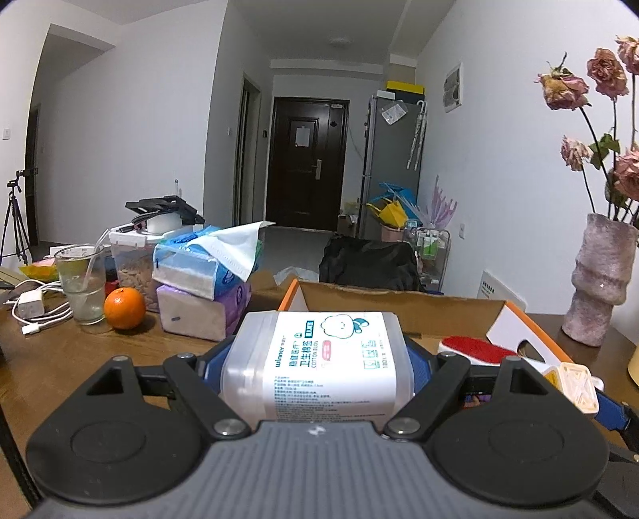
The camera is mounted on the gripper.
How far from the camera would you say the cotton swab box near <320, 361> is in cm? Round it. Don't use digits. Ten centimetres
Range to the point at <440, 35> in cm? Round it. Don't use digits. One hundred ninety-two centimetres
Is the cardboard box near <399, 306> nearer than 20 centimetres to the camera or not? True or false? False
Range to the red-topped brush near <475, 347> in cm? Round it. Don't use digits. Thirty-one centimetres
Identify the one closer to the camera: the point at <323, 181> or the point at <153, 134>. The point at <153, 134>
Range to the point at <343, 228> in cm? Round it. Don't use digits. Four hundred thirty-nine centimetres
